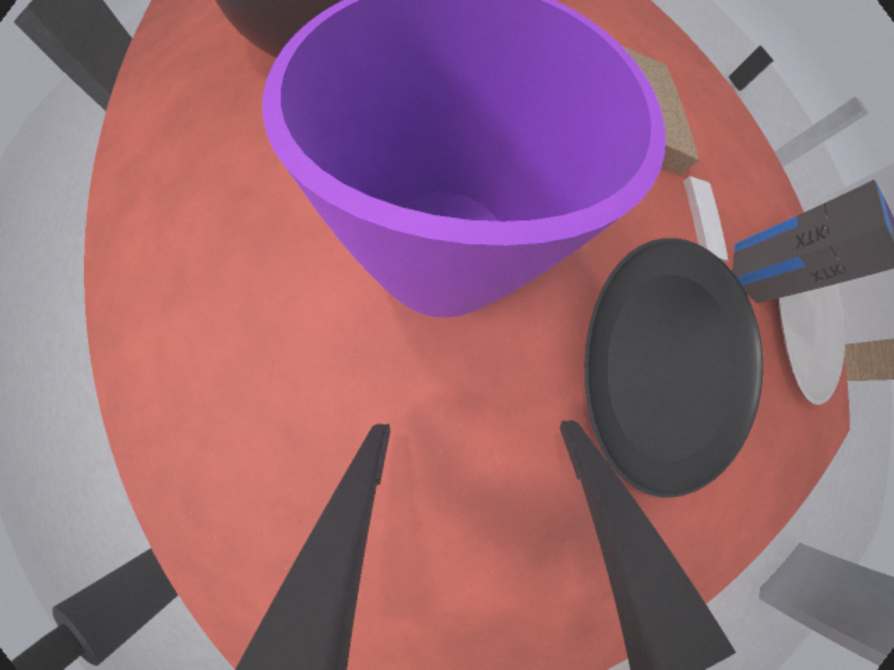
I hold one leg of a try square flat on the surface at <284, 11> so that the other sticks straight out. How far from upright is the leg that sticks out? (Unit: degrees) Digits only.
86
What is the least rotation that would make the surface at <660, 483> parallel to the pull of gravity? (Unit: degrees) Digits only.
54
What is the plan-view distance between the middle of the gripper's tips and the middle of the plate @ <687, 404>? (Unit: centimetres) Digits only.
13.9
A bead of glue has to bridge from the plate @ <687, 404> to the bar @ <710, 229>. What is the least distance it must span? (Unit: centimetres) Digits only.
0.4
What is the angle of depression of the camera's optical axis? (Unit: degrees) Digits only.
83
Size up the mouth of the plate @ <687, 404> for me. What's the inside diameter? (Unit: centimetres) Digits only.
15.5
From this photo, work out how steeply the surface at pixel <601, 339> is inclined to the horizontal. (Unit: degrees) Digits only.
30
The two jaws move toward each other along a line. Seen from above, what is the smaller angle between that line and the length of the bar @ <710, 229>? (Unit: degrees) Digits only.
90
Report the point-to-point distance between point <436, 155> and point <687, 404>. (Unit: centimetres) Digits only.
20.4
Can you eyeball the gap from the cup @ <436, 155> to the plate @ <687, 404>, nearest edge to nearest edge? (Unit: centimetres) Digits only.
4.5
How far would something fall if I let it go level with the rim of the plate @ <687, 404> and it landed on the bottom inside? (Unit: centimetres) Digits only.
1.2
